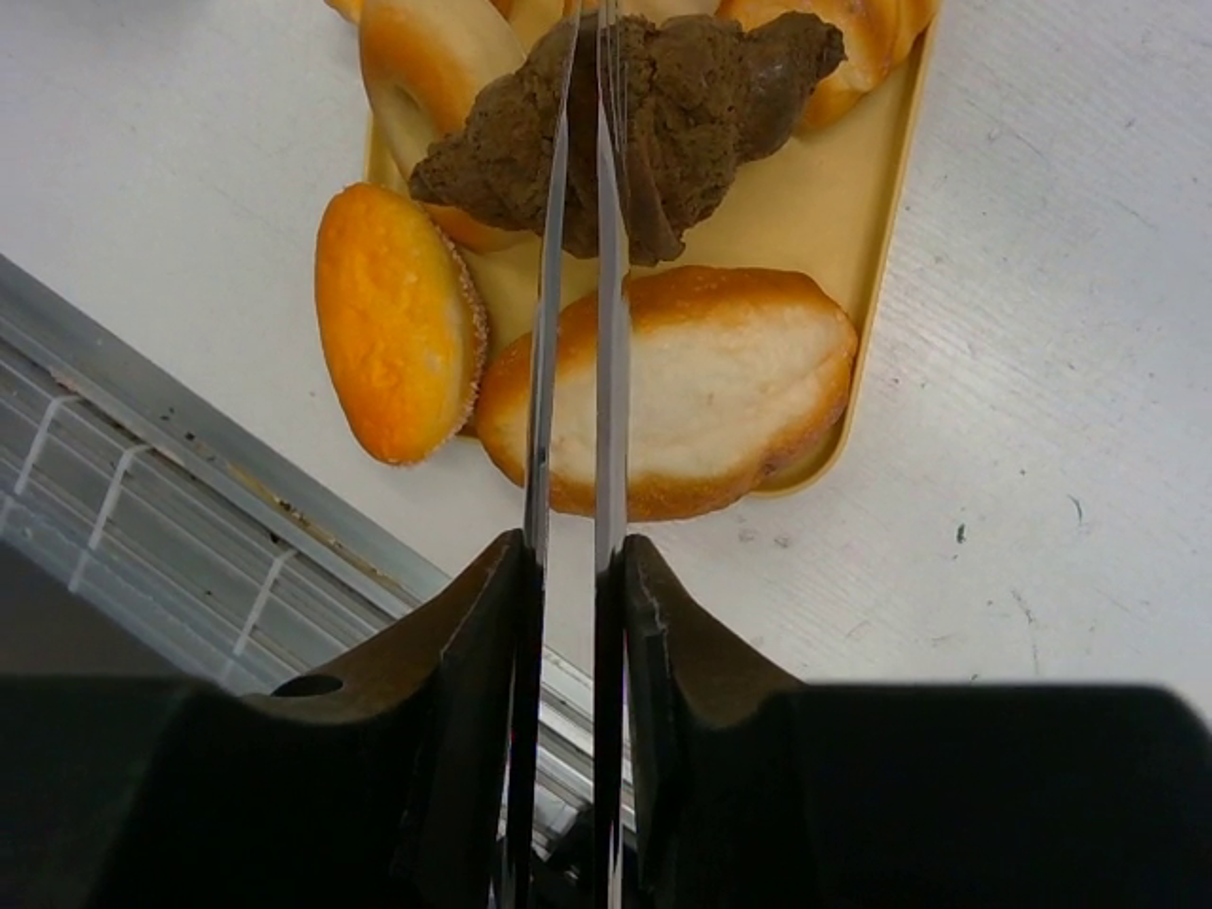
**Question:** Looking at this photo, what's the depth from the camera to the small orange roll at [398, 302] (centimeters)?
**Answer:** 28.4 cm.

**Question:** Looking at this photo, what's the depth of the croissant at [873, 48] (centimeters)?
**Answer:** 25.5 cm.

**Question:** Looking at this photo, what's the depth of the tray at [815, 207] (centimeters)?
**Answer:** 29.7 cm.

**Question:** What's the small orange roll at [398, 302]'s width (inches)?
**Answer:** 2.5 in.

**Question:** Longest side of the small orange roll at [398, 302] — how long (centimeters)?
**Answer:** 11.0 cm.

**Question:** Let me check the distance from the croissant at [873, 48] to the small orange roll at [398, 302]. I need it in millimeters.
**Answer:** 193 mm.

